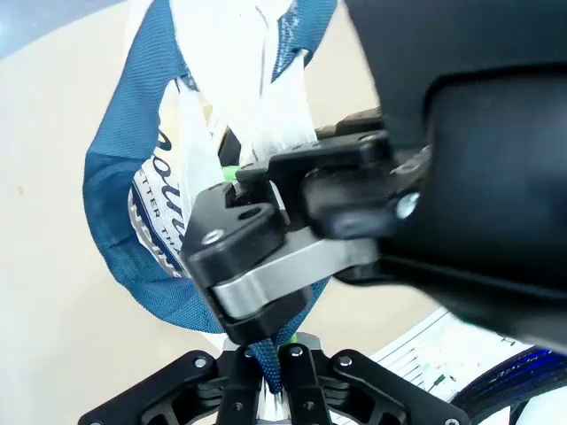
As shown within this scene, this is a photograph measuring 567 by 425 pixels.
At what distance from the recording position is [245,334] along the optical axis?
0.07 m

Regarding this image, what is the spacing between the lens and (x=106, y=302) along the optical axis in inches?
13.25

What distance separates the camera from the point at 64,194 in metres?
0.31

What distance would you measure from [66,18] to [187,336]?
0.46 meters

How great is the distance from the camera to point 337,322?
436 millimetres

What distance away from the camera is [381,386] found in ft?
0.28

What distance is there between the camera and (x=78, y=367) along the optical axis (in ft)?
1.06

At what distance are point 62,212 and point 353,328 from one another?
1.375ft

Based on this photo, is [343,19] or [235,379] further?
[343,19]

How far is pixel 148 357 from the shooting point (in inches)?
13.96

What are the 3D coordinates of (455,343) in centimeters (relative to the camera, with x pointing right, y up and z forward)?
(38.8, -26.7, 64.7)

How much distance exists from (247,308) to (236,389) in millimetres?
30

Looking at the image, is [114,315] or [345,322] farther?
[345,322]

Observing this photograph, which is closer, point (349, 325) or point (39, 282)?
point (39, 282)

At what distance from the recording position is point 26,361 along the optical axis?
29.6 cm

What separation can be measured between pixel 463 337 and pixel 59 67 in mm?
907

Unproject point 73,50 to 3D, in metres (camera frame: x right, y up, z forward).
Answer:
(-0.277, 0.230, 0.298)

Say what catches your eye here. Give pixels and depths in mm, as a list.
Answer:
- navy strap [267,354]: 98 mm
